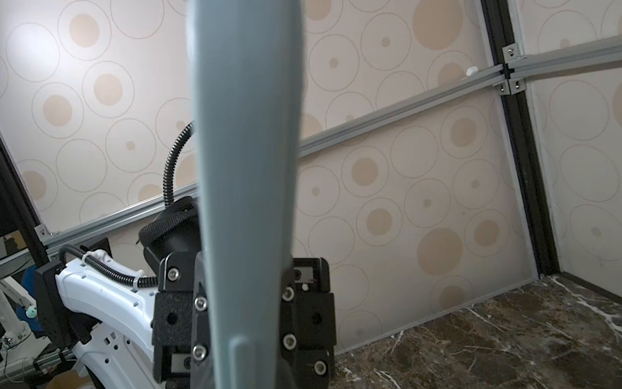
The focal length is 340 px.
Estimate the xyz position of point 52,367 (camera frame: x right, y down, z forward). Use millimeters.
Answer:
(-883, 557, 1036)

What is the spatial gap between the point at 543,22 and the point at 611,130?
209 millimetres

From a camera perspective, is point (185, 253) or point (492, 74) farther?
point (492, 74)

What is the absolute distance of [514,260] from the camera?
0.88 m

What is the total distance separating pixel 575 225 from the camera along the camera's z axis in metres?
0.79

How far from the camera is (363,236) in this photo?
795 millimetres

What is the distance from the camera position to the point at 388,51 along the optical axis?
741 millimetres

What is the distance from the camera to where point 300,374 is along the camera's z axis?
0.18m

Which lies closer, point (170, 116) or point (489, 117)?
point (170, 116)

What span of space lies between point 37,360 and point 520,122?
1531 millimetres

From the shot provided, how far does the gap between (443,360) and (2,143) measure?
36.97 inches

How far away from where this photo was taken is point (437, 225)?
829mm

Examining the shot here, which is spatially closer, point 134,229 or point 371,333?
point 134,229

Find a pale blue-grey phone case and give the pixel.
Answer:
(244, 147)

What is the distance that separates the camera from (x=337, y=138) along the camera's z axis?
2.369 feet

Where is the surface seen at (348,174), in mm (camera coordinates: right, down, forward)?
(74, -41, 763)

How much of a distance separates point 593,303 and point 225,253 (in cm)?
87.3

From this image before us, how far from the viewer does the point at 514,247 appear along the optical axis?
0.88 m
